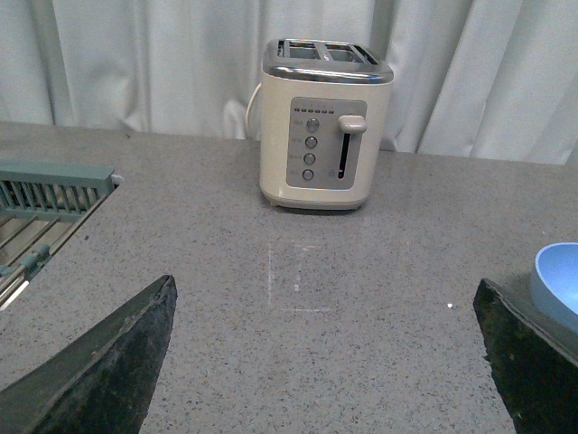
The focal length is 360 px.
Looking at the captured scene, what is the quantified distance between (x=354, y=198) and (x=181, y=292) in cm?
24.5

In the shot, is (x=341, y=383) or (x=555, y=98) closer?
(x=341, y=383)

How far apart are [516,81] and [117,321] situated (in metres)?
0.736

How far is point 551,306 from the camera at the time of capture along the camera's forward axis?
12.17 inches

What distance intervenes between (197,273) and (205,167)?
0.262 meters

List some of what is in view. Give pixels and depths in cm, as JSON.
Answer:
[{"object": "green dish rack", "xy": [51, 203], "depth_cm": 58.9}]

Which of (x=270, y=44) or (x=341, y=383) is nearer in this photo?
(x=341, y=383)

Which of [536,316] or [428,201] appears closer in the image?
[536,316]

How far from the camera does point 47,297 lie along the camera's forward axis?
341 mm

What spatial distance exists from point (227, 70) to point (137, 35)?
6.29 inches

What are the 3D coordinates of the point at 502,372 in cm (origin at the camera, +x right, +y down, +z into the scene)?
(5.1, 3.5, 8.4)

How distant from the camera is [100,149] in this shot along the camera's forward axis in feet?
2.088

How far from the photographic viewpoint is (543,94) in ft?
2.049

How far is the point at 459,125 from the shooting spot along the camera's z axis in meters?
0.659

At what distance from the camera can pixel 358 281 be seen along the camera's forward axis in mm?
384

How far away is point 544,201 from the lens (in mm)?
570

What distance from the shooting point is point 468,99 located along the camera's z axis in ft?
2.053

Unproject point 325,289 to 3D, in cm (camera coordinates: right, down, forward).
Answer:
(3.8, 6.9, 37.0)
